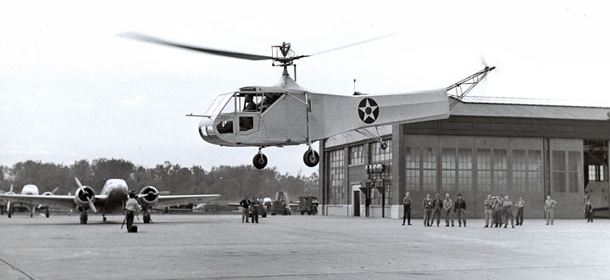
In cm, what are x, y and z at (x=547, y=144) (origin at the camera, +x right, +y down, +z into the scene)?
(1742, 33, 4500)

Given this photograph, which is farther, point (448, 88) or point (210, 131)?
point (448, 88)

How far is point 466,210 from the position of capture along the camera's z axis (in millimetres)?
43406

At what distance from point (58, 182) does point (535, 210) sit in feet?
132

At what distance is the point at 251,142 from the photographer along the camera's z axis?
61.0 feet

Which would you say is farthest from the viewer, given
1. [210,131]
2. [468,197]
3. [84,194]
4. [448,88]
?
[468,197]

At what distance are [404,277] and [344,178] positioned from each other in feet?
137

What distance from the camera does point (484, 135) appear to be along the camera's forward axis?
144 feet

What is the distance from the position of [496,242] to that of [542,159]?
27491 mm

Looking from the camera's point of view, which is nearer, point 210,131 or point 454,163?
point 210,131

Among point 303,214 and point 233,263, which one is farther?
point 303,214

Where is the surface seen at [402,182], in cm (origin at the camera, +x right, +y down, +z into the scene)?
(672, 294, 4303)

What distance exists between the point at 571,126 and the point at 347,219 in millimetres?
17804

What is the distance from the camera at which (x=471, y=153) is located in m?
44.0

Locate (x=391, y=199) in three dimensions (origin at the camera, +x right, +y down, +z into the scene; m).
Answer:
(6.13, 4.21, 44.22)

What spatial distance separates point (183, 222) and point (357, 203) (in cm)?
1767

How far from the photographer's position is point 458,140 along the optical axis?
1726 inches

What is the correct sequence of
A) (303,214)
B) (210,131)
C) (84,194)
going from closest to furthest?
(210,131)
(84,194)
(303,214)

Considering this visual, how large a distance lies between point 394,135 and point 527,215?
11.0 m

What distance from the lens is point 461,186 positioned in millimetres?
43656

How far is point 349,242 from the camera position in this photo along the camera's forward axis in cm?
1941

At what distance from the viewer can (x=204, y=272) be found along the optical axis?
454 inches

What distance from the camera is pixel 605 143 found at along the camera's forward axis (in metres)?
46.2
